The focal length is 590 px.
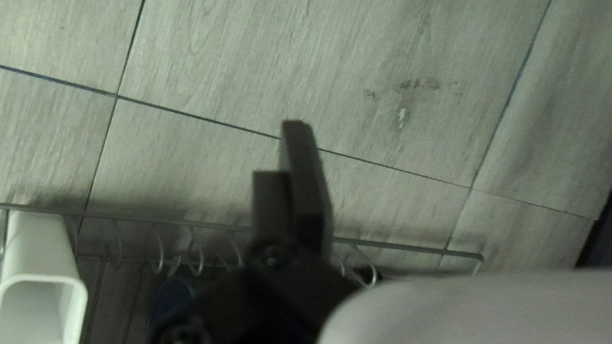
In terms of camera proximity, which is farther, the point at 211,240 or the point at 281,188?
the point at 211,240

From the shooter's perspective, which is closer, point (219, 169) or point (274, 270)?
point (274, 270)

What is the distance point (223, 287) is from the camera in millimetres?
111

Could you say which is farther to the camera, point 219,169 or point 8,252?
point 219,169

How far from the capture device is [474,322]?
0.082 m

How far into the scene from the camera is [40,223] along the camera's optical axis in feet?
1.172

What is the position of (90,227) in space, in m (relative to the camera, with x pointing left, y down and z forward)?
(0.145, 0.038, 0.388)

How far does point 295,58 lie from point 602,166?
32.8cm

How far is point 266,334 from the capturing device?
0.349ft

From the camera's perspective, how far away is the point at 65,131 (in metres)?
0.361

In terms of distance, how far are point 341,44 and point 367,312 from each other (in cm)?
35.6

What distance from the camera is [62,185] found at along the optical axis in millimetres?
371

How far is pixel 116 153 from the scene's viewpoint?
1.243ft

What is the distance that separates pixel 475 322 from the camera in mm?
82

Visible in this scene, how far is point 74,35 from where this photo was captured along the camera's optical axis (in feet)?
1.127

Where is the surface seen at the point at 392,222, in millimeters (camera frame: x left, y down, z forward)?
(-69, 40, 494)

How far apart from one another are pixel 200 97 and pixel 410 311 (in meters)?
0.326

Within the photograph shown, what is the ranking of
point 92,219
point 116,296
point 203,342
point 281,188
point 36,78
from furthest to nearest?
point 116,296, point 92,219, point 36,78, point 281,188, point 203,342

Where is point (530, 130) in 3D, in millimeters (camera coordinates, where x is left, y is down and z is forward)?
(-186, -35, 523)

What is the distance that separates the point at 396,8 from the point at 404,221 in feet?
0.563

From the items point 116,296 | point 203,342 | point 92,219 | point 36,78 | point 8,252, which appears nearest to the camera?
point 203,342

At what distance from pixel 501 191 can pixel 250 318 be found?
1.517 ft

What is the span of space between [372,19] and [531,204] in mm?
240
